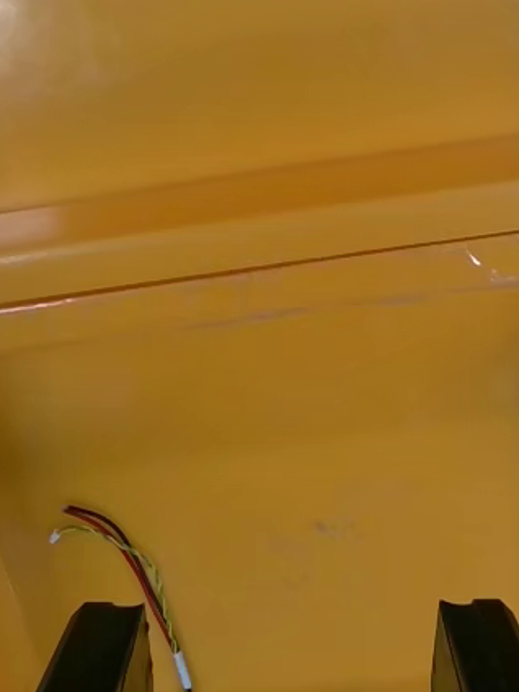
<question>Less than 600mm from the camera: is that where pixel 18,490 is? Reply YES or NO.</question>
<answer>YES</answer>
<question>Less than 610mm from the camera: is that where pixel 340,681 is? Reply YES or NO.</question>
<answer>YES</answer>
<question>Less than 100mm from the camera: is that where pixel 464,2 is? Reply YES or NO.</question>
<answer>NO</answer>
<question>Less than 290mm from the camera: is that where pixel 185,206 is? Reply YES or NO.</question>
<answer>YES</answer>
<question>Less than 430mm from the camera: is that where pixel 128,255 is? Reply YES or NO.</question>
<answer>YES</answer>
<question>Less than 140mm from the camera: is that where pixel 255,261 is? Reply YES or NO.</question>
<answer>NO</answer>
<question>what is distance of pixel 115,38 to the camera</question>
<answer>227mm</answer>
<question>What distance separates pixel 128,255 from pixel 18,490?</question>
<answer>160mm</answer>
